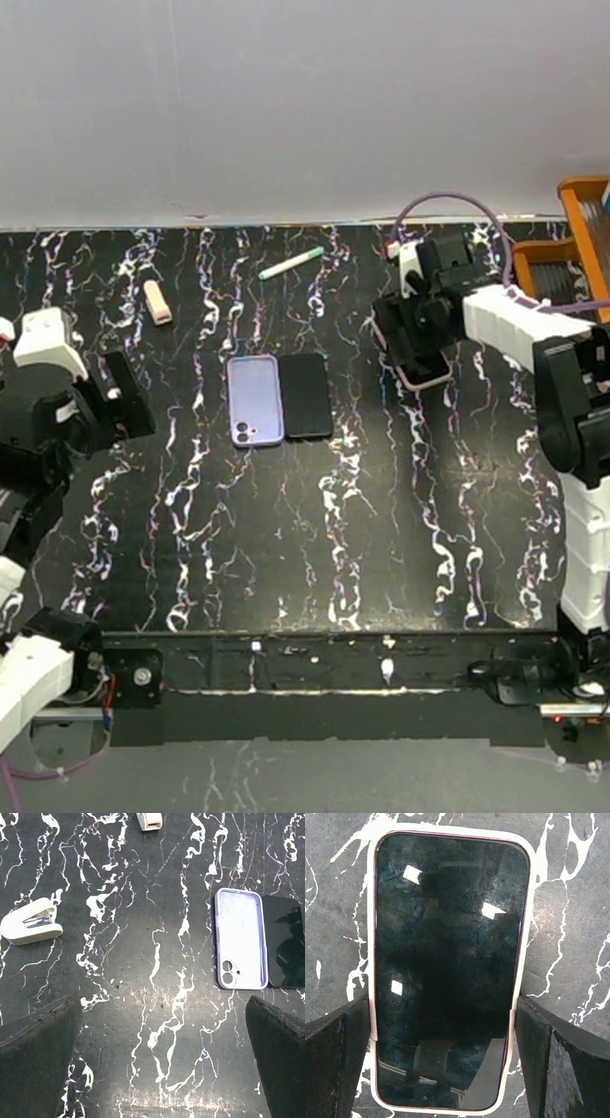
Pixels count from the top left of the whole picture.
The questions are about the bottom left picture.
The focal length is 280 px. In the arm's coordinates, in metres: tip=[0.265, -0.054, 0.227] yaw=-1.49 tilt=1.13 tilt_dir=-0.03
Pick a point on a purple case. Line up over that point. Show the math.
Purple case: pixel (241, 939)
Where the gripper would land: (125, 1019)
Error right in the picture ≈ 0.164 m
Error up in the picture ≈ 0.120 m
Picture right, in the arm's axes = (cos(yaw), sin(yaw)) = (cos(-1.49), sin(-1.49)) = (0.081, -0.997)
Picture up, in the arm's axes = (-sin(yaw), cos(yaw)) = (0.997, 0.081)
Move = error right × picture right + error up × picture up = 0.164 × (0.081, -0.997) + 0.120 × (0.997, 0.081) = (0.133, -0.154) m
Target = tip + move = (0.265, -0.054) + (0.133, -0.154) = (0.398, -0.208) m
Distance to move = √(0.133² + (-0.154)²) = 0.203 m
Already lined up (within 0.02 m)? 0.203 ≥ 0.02, so no
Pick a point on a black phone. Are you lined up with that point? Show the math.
Black phone: pixel (285, 942)
Where the gripper would land: (125, 1019)
Error right in the picture ≈ 0.237 m
Error up in the picture ≈ 0.120 m
Picture right, in the arm's axes = (cos(yaw), sin(yaw)) = (cos(-1.49), sin(-1.49)) = (0.081, -0.997)
Picture up, in the arm's axes = (-sin(yaw), cos(yaw)) = (0.997, 0.081)
Move = error right × picture right + error up × picture up = 0.237 × (0.081, -0.997) + 0.120 × (0.997, 0.081) = (0.139, -0.227) m
Target = tip + move = (0.265, -0.054) + (0.139, -0.227) = (0.404, -0.281) m
Distance to move = √(0.139² + (-0.227)²) = 0.266 m
Lined up (within 0.02 m)? 0.266 ≥ 0.02, so no
